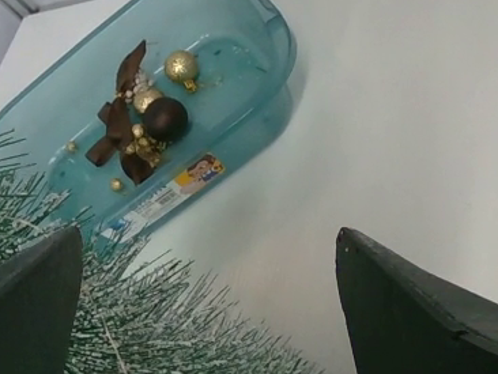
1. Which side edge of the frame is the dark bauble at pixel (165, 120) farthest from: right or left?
right
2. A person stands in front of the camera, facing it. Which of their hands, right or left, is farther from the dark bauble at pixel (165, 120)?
left
